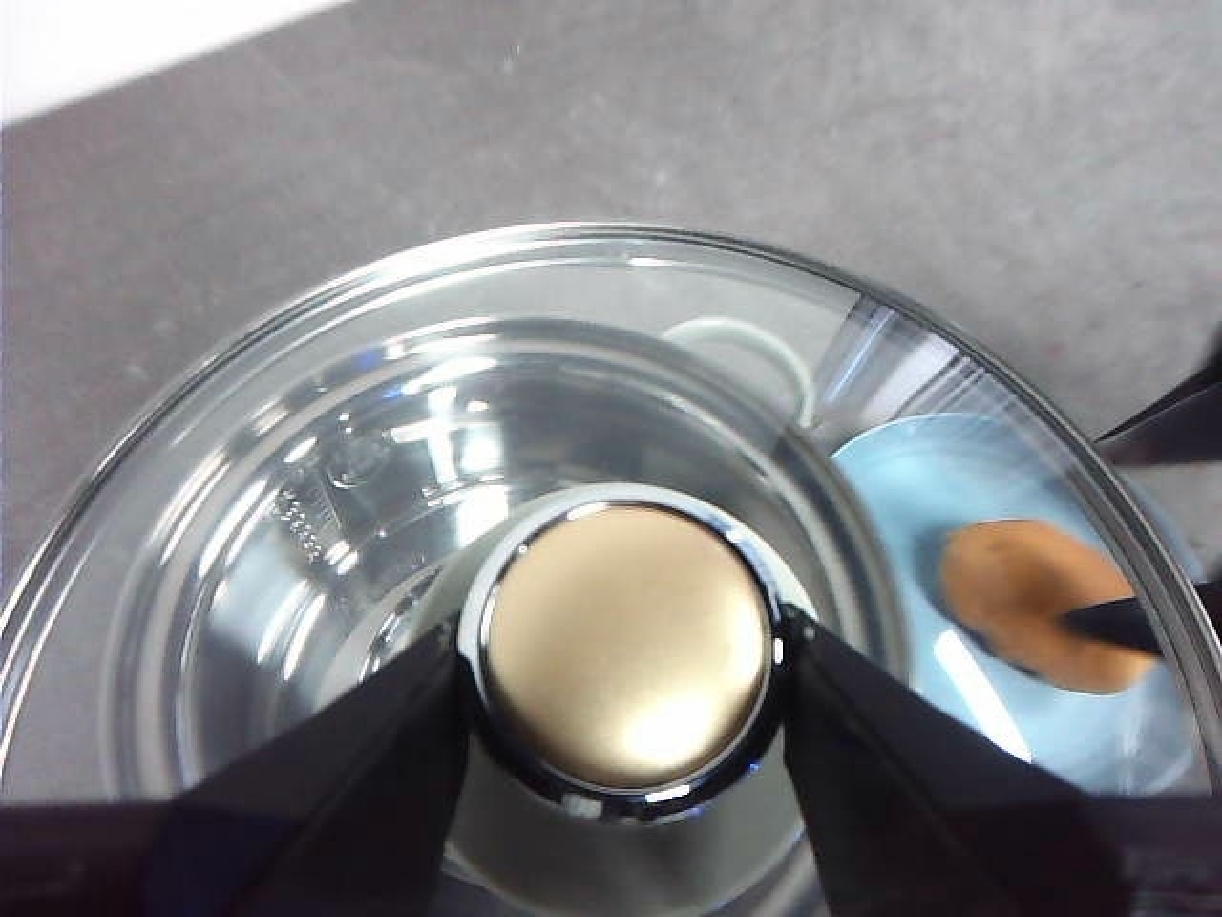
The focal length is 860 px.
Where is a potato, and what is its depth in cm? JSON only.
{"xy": [1032, 597], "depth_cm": 38.6}
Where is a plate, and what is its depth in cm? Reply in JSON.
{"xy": [898, 480], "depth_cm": 45.9}
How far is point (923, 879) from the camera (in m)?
0.080
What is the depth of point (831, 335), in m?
0.199
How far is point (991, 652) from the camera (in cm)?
40.9
